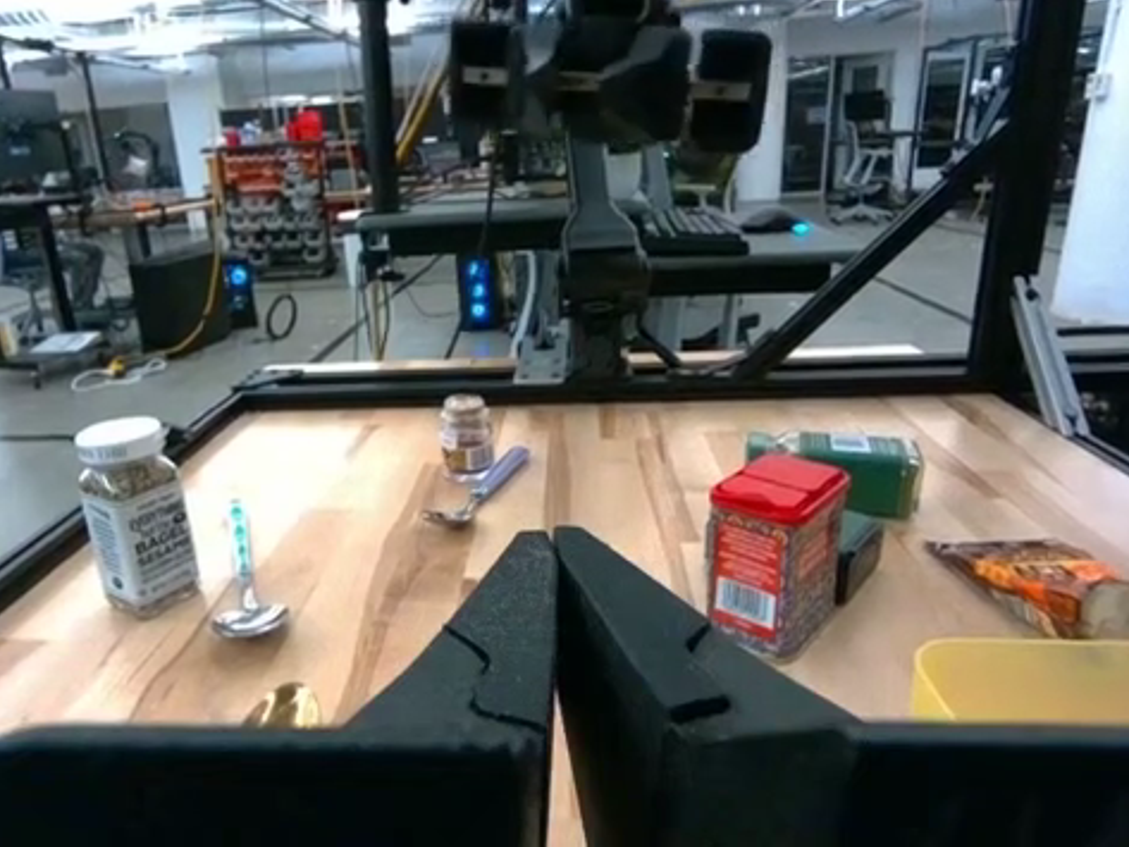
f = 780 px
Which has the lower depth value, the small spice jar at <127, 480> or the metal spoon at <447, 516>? small spice jar
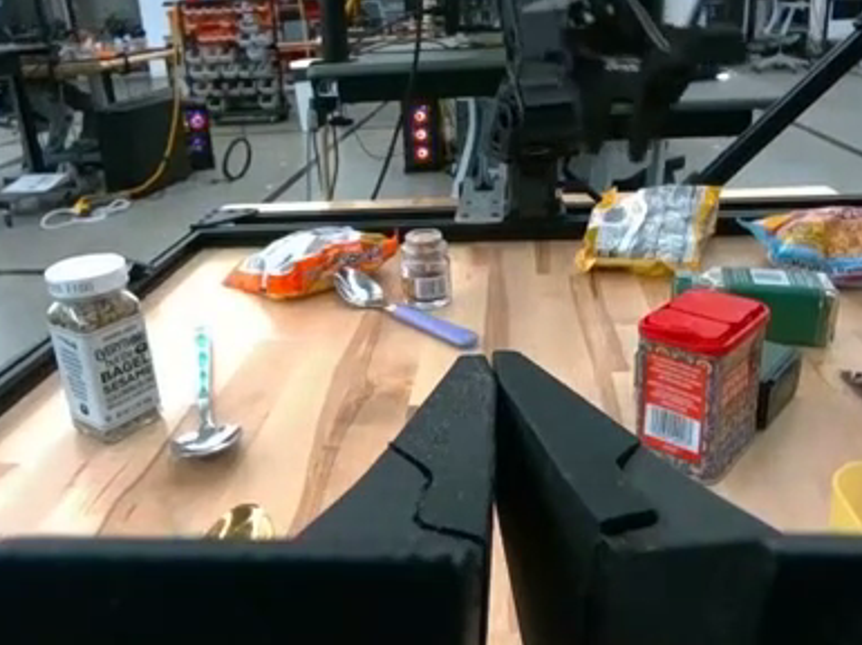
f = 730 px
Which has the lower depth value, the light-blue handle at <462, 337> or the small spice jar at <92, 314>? small spice jar
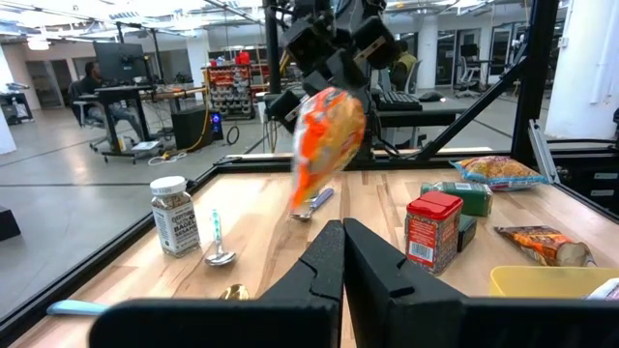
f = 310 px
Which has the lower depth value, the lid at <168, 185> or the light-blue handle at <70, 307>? light-blue handle
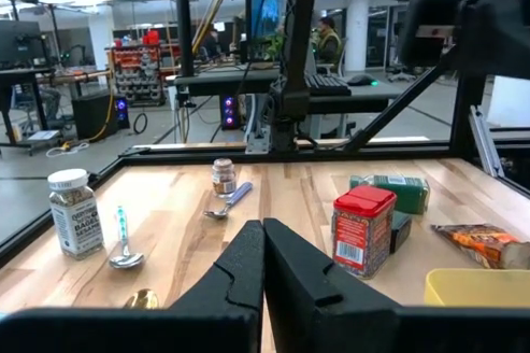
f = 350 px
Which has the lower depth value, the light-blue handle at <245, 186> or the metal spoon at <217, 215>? metal spoon
